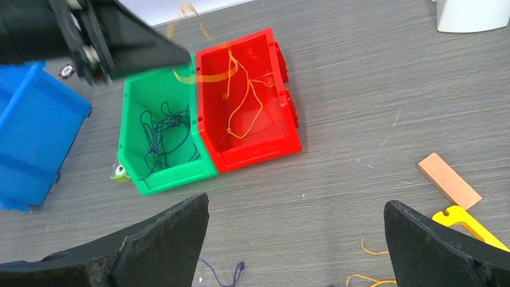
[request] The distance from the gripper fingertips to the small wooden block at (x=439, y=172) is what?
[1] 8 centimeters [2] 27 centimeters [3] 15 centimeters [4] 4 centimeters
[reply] [2]
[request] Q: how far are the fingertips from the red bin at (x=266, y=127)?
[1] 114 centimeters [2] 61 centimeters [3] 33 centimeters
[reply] [3]
